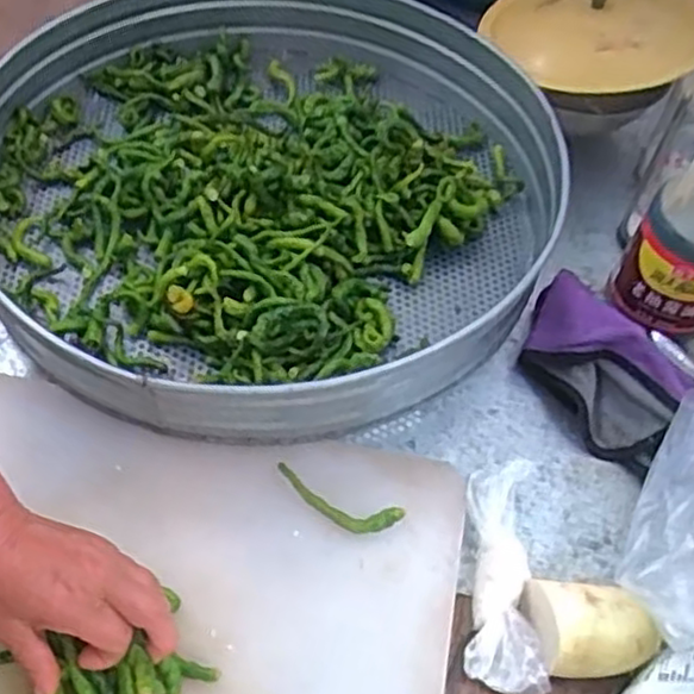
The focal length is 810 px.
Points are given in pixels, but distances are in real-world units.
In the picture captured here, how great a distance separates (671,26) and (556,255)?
0.22 m

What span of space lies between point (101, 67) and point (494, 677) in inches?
27.09

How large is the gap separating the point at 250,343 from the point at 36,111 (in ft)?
1.19

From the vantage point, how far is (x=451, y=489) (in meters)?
0.58

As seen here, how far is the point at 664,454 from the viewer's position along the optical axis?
1.859 ft

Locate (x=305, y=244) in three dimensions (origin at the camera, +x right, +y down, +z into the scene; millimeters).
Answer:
(-35, -82, 673)

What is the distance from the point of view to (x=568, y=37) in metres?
0.82

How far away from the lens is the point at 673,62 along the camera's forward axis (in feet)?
2.44

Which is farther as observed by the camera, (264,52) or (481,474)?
(264,52)

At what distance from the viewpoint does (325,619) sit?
52.2cm

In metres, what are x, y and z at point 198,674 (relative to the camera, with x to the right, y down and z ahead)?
(-0.093, 0.206, 0.489)

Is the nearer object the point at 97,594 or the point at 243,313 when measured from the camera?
the point at 97,594

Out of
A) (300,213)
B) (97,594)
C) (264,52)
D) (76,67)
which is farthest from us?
(264,52)

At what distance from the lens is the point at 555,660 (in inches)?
19.73

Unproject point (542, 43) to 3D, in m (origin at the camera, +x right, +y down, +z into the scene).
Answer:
(0.184, -0.288, 0.834)

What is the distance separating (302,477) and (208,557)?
8.9cm

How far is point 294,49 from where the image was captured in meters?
0.90

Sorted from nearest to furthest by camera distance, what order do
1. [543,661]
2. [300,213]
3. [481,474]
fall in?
[543,661], [481,474], [300,213]

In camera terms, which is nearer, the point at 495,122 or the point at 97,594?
the point at 97,594

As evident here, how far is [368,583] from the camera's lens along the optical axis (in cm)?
54.2

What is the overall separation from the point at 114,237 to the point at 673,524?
0.49 m

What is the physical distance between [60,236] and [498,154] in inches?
16.30

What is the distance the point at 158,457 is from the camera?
588 mm
